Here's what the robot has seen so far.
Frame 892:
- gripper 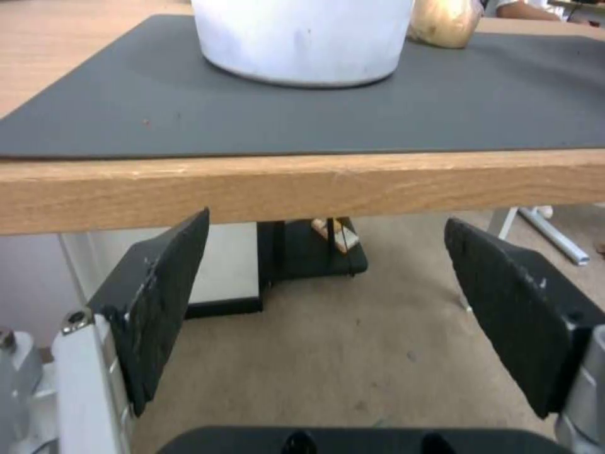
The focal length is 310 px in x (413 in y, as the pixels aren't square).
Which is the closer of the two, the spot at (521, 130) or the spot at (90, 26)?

spot at (521, 130)

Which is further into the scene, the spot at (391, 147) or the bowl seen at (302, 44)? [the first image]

bowl seen at (302, 44)

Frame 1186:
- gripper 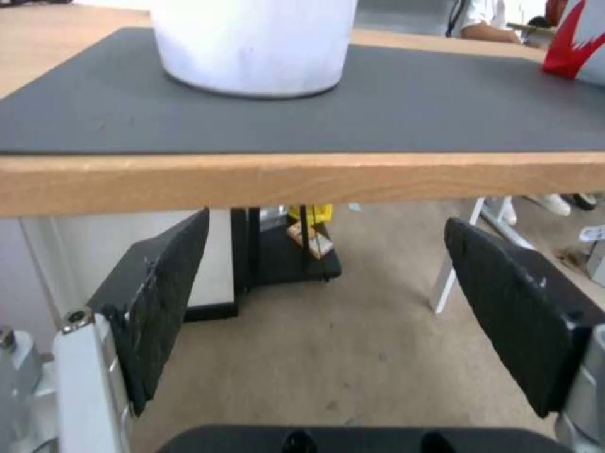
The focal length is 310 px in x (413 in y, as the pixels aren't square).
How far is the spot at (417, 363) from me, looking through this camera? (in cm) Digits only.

105.5

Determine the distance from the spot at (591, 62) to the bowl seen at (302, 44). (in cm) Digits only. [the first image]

45.9

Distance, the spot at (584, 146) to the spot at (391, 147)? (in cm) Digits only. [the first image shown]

13.3

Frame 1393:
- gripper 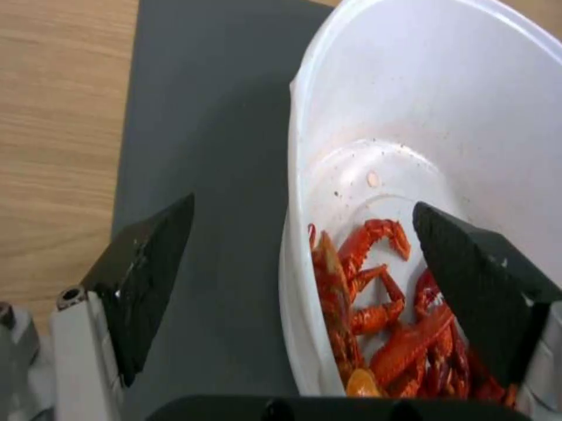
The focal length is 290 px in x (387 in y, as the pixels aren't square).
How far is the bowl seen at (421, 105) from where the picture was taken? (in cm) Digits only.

21.9

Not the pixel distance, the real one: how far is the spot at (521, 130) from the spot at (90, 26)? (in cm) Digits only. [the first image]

48.3

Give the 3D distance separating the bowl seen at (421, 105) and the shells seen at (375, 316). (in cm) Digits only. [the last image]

12.8

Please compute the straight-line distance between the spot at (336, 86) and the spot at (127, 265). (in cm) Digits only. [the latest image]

15.0

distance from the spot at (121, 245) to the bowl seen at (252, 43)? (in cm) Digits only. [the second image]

84.0

